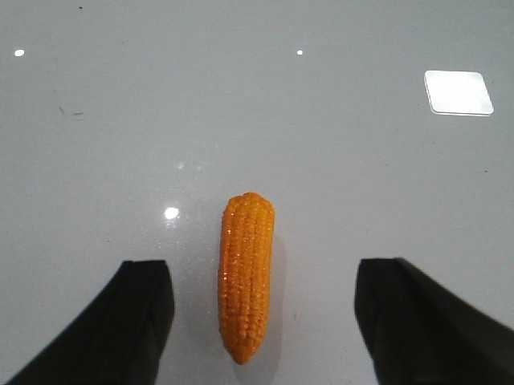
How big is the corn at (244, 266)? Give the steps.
True size: about 13.5 cm
Edge pixels: (239, 363), (249, 193)
Apparent size = sqrt((249 - 239)^2 + (363 - 193)^2) = 170 px
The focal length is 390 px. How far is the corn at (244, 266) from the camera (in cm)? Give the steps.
Distance = focal length * true size / apparent size = 390 * 13.5 / 170 = 31.0 cm
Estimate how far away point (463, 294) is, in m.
0.34
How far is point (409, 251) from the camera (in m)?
0.36
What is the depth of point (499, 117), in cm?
45.1
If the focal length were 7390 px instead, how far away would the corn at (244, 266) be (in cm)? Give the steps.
Distance = focal length * true size / apparent size = 7390 * 13.5 / 170 = 586.9 cm
